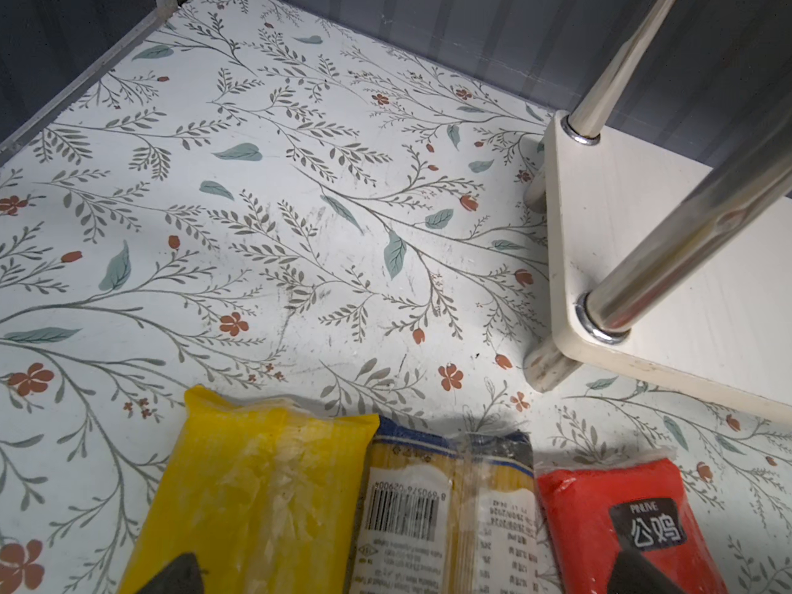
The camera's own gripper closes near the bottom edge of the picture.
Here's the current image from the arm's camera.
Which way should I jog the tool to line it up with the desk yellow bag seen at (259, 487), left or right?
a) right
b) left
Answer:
b)
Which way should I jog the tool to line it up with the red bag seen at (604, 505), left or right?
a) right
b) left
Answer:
a)
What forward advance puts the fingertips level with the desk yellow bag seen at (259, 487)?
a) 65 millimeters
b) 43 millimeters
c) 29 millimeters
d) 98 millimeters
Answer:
a)
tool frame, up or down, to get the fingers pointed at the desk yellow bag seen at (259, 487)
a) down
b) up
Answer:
a)
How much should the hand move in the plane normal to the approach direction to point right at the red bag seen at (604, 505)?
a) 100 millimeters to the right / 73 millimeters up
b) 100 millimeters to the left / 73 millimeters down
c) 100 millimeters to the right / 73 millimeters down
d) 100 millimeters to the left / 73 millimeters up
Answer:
c)
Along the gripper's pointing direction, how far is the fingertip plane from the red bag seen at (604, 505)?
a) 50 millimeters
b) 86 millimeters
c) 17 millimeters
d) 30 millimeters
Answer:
b)
